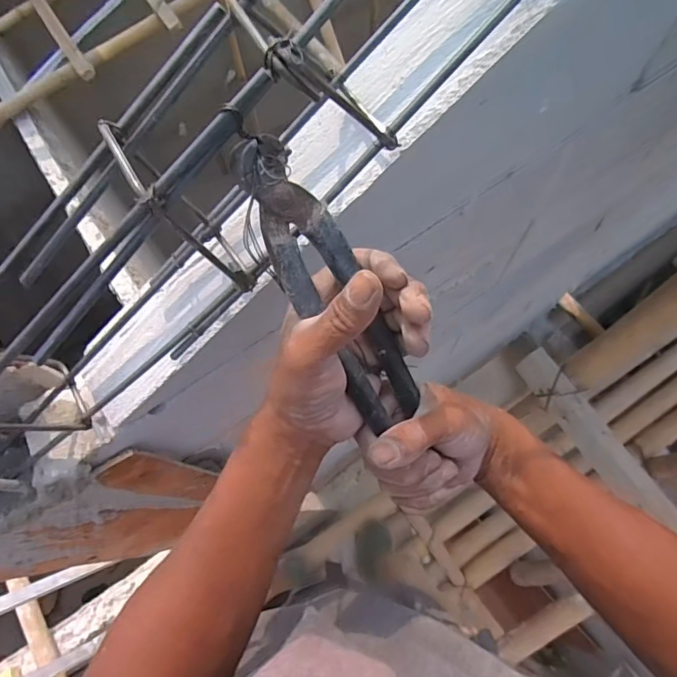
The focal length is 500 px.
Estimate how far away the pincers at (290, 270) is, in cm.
30.1
